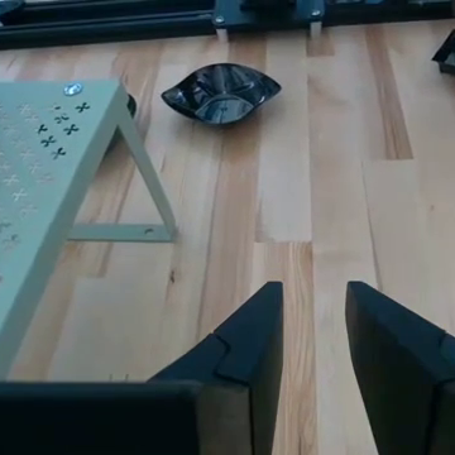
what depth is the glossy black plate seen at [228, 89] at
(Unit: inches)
15.2 inches.
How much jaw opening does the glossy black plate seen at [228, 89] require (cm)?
Something like 8.0 centimeters.
